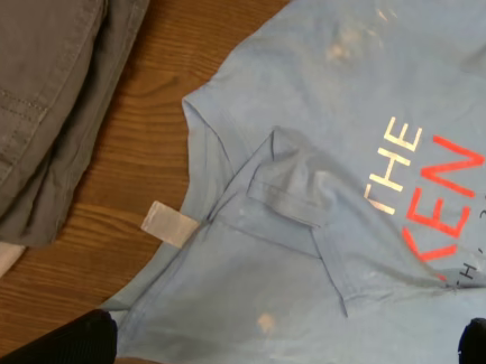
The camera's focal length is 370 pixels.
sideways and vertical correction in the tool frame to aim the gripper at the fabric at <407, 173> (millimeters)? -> 108 mm to the right, 51 mm down
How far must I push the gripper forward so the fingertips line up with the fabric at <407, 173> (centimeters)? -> approximately 24.2 cm
